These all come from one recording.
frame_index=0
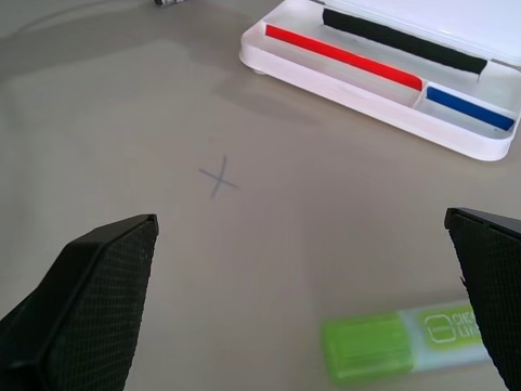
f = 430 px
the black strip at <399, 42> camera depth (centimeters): 33
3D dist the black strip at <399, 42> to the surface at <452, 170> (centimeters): 12
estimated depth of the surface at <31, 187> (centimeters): 27
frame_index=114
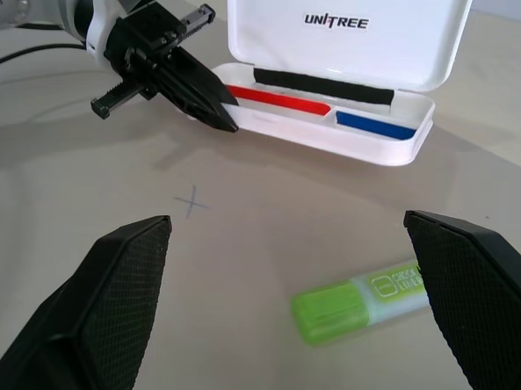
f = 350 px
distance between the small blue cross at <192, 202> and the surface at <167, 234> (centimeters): 14
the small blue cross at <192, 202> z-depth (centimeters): 24
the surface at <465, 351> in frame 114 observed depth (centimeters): 7
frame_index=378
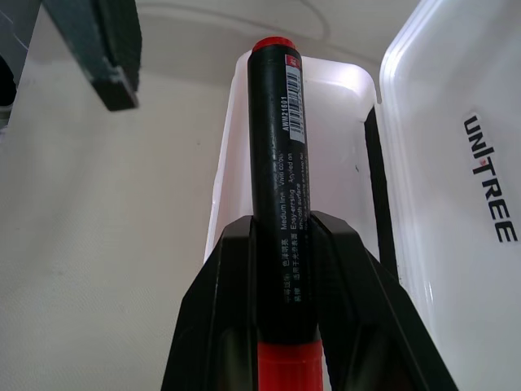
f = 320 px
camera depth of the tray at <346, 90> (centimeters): 20
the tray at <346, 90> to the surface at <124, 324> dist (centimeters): 18
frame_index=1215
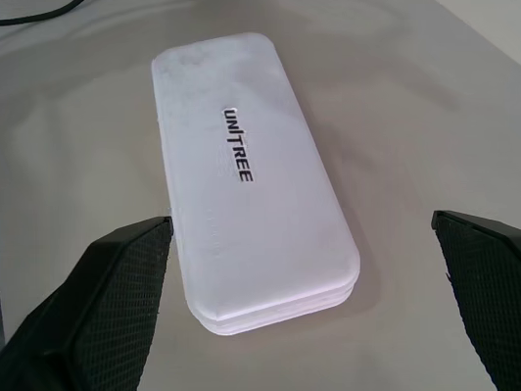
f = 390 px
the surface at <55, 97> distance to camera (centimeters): 31
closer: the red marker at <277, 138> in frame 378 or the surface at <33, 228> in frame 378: red marker at <277, 138> in frame 378
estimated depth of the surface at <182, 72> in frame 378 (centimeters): 21
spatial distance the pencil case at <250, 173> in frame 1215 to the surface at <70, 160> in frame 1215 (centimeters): 14
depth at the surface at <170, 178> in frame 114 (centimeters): 26
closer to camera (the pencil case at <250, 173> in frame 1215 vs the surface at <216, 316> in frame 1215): surface at <216, 316> in frame 1215
